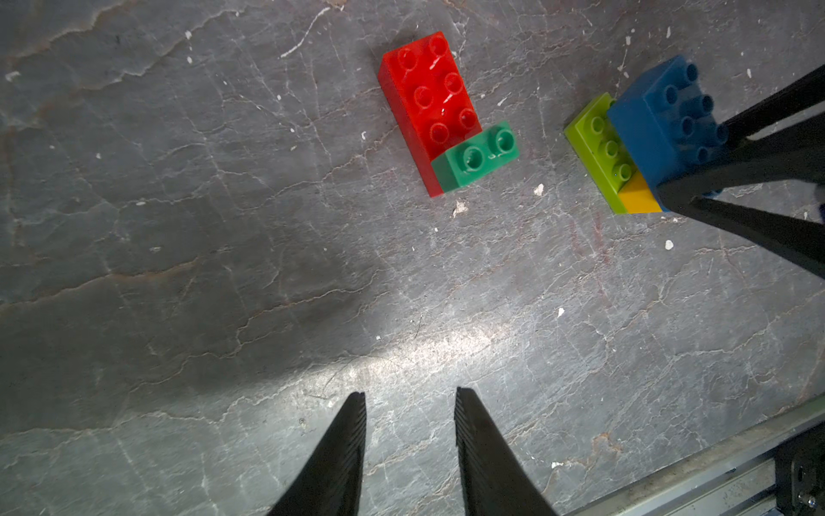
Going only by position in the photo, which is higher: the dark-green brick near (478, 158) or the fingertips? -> The dark-green brick near (478, 158).
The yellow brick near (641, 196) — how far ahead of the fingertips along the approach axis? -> About 0.097 m.
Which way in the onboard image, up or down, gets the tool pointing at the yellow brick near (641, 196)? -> Up.
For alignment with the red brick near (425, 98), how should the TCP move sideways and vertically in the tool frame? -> Right: 0.007 m, then up: 0.086 m.
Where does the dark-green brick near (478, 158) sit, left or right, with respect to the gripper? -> Right.
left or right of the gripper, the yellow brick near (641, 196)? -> Right.
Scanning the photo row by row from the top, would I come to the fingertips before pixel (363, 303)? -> No.
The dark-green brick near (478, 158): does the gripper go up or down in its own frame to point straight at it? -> Up.
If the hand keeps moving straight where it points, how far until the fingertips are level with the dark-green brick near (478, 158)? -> About 0.056 m.
